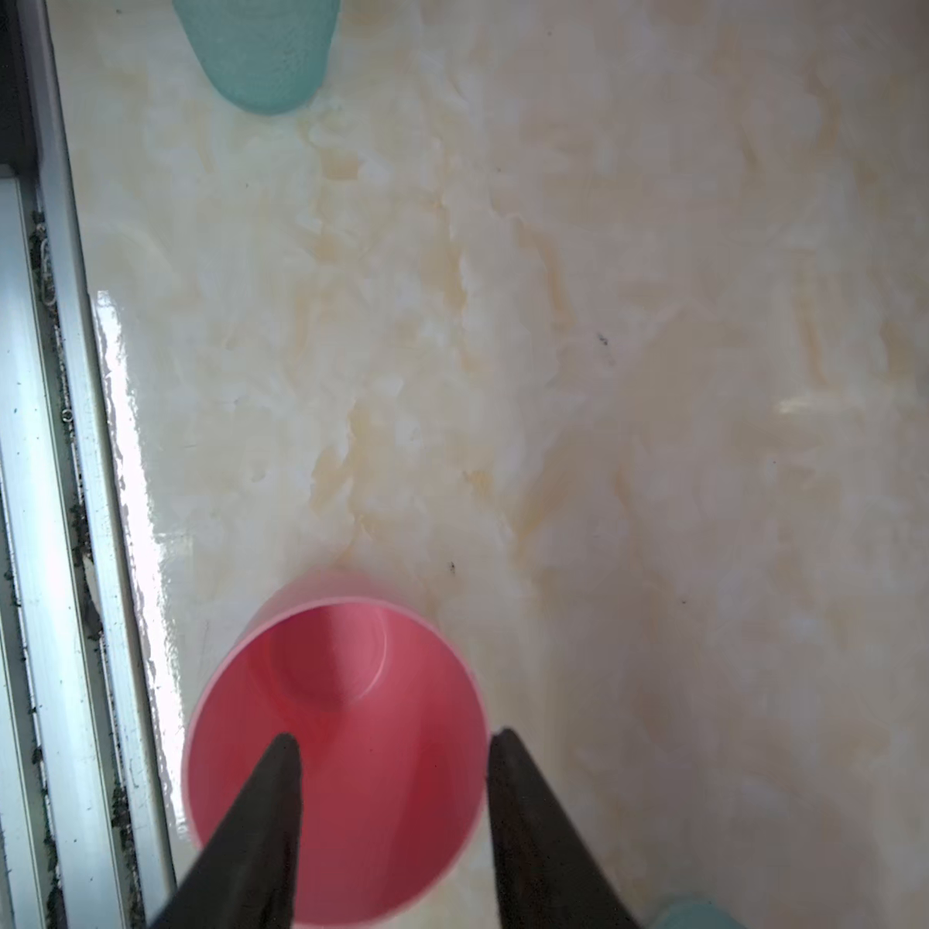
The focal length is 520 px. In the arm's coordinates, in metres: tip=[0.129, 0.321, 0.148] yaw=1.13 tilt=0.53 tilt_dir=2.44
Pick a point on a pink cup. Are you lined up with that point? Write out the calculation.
Pink cup: at (341, 672)
Spot straight below the gripper: (338, 602)
Error right in the image: about 0.001 m
Error up in the image: about -0.028 m
Image right, in the arm's axes = (cos(yaw), sin(yaw)) = (cos(1.13), sin(1.13)) = (0.427, 0.904)
Image up, in the arm's axes = (-sin(yaw), cos(yaw)) = (-0.904, 0.427)
Move = error right * image right + error up * image up = 0.001 * (0.427, 0.904) + (-0.028) * (-0.904, 0.427) = (0.026, -0.011) m
Goal = tip + move = (0.129, 0.321) + (0.026, -0.011) = (0.155, 0.310) m
Distance to move = sqrt(0.026^2 + (-0.011)^2) = 0.028 m
Lined up (within 0.02 m)? 0.028 >= 0.02, so no
